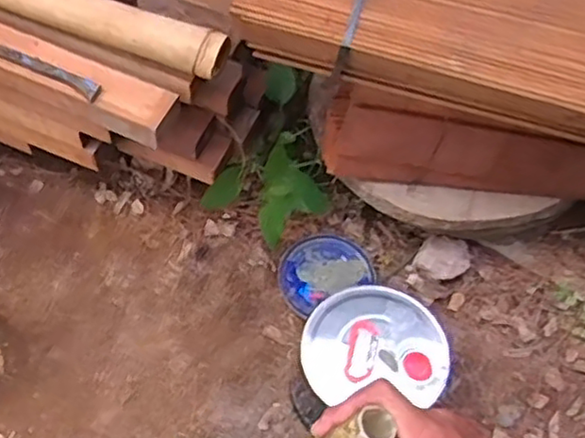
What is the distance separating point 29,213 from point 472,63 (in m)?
0.733

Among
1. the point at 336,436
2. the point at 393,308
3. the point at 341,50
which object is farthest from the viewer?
the point at 393,308

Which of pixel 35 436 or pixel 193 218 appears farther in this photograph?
pixel 193 218

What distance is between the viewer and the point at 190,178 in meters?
1.167

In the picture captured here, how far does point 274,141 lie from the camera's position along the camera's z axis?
1.168m

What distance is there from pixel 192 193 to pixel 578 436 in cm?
72.2

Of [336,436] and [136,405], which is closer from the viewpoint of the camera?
[336,436]

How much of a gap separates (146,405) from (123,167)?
41.6 centimetres

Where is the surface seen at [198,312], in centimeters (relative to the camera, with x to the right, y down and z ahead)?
(-15.4, 15.4, 109.8)

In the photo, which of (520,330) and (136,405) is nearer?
(136,405)

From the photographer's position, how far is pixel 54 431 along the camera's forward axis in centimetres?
97.1

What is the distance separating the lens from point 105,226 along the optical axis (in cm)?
113.4

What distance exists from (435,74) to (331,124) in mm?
225

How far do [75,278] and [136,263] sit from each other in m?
0.106

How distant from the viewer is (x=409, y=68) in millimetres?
822

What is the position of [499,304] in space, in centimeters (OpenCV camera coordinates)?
(32.9, 14.2, 116.3)

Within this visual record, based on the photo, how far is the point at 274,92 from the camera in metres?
1.162

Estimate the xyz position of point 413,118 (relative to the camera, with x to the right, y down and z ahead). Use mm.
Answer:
(157, -132, 975)

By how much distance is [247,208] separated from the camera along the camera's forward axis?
1180 mm

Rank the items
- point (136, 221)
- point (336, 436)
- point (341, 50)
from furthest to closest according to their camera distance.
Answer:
point (136, 221)
point (341, 50)
point (336, 436)

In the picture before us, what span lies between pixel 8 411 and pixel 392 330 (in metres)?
0.588

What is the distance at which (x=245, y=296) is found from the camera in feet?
3.676

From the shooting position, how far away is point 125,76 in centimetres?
92.0
